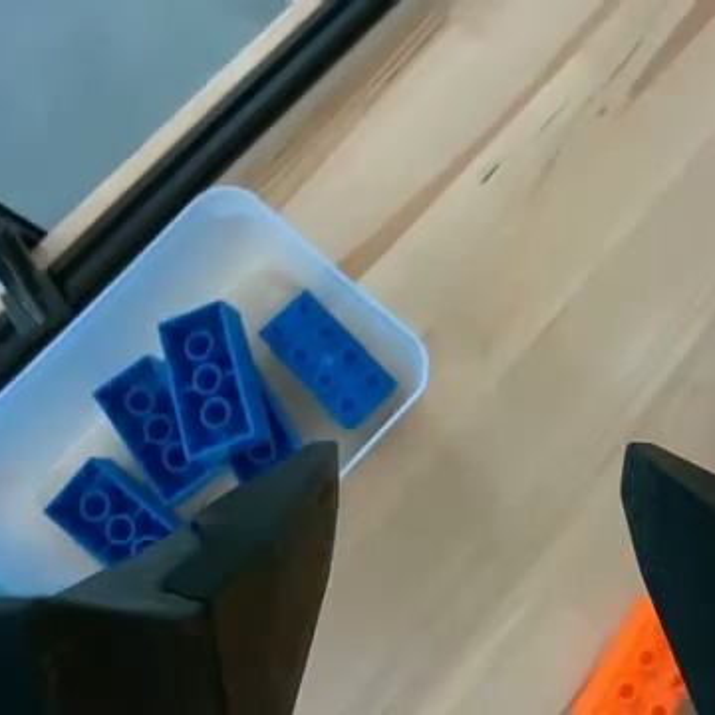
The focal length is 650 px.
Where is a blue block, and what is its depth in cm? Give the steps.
Pixel: (346, 380)
Endpoints: (283, 312), (374, 409)
Span in pixels = sqrt((374 - 283)**2 + (409 - 312)**2) = 133 px
Physical span ~ 6.4 cm
Distance from the camera = focal length * physical span / span in pixels = 650 * 6.4 / 133 = 31.3 cm
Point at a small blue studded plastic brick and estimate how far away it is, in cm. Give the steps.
Pixel: (104, 509)
Endpoints: (83, 548), (139, 485)
Span in pixels = sqrt((139 - 83)**2 + (548 - 485)**2) = 84 px
Physical span ~ 3.8 cm
Distance from the camera = focal length * physical span / span in pixels = 650 * 3.8 / 84 = 29.4 cm
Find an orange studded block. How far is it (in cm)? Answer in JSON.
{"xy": [634, 686], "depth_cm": 29.6}
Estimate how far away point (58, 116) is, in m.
1.299
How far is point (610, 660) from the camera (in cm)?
30.2
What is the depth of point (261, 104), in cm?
33.7
